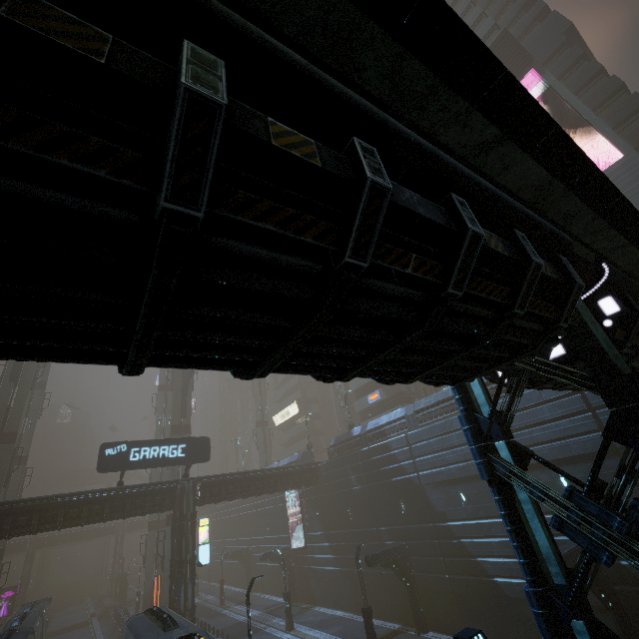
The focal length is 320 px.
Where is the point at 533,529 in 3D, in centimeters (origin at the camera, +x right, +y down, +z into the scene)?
(421, 413, 629)

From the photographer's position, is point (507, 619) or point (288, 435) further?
point (288, 435)

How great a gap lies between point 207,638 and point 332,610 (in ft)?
35.2

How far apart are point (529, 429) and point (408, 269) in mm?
19482

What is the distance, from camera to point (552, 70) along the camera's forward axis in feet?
108

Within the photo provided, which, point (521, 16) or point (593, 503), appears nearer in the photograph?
point (593, 503)

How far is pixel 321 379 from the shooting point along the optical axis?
4.96m

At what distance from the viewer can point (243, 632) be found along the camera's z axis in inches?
1095

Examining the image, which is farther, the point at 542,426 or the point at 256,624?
the point at 256,624

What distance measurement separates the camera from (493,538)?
61.0 feet

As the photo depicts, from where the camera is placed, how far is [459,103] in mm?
3488

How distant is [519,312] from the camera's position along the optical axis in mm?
4039

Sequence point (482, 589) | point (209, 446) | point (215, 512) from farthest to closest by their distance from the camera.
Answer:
1. point (215, 512)
2. point (209, 446)
3. point (482, 589)

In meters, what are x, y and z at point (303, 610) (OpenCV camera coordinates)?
(-1.57, 27.67, 30.38)

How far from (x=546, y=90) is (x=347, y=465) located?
57528 millimetres

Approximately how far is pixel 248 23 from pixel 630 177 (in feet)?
111

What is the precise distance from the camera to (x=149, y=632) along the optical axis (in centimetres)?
1814

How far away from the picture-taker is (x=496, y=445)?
23.3ft

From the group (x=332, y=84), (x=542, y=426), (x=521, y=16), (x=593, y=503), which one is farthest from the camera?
(x=521, y=16)

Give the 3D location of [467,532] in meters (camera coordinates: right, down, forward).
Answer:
(9.19, 13.21, 19.80)

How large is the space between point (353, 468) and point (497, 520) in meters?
12.9

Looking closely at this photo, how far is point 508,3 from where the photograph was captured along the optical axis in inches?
1522

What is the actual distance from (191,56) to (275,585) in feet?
161
